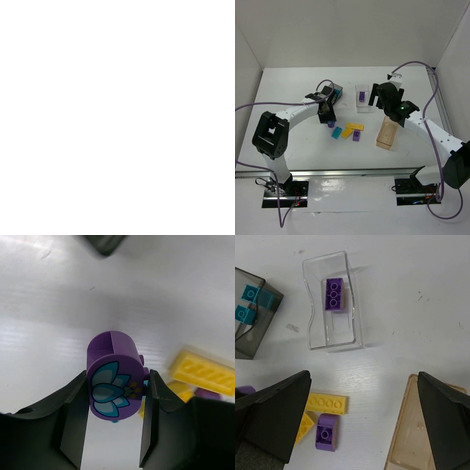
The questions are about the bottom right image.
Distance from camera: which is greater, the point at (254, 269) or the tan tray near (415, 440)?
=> the point at (254, 269)
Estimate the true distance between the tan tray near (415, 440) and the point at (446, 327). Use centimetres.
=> about 20.1 cm
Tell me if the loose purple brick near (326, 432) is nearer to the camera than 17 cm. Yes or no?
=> no
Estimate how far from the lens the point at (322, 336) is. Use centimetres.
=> about 38.3 cm
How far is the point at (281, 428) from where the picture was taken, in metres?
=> about 0.107 m
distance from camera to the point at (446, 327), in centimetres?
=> about 32.3 cm
